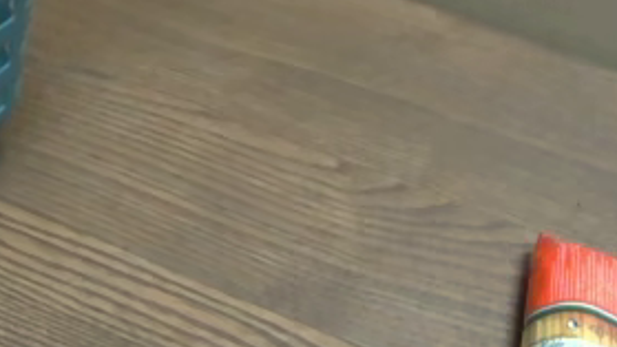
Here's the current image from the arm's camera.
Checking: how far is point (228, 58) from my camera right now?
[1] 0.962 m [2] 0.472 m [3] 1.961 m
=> 2
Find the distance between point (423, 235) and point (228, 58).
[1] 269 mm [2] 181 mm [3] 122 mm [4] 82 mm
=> 2
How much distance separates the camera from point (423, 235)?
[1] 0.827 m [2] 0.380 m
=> 2
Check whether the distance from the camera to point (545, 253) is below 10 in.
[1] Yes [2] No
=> 2
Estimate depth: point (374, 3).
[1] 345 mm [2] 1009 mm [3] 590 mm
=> 3
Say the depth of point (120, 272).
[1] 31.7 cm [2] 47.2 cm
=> 1
